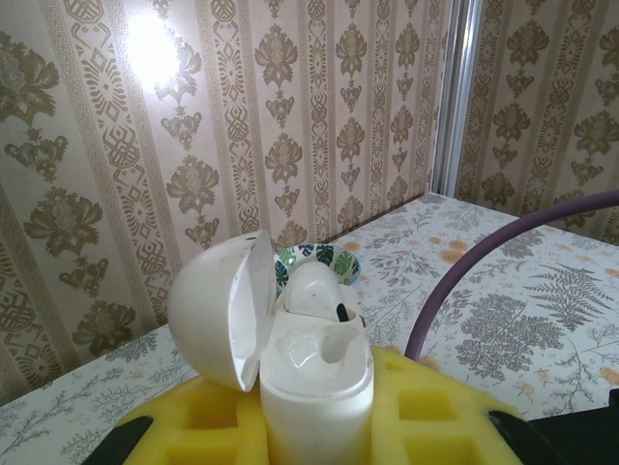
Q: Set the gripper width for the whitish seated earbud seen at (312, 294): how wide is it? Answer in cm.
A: ~1.2 centimetres
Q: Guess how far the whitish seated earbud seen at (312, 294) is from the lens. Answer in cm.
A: ~8.4 centimetres
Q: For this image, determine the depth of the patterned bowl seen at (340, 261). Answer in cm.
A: ~51.4 centimetres
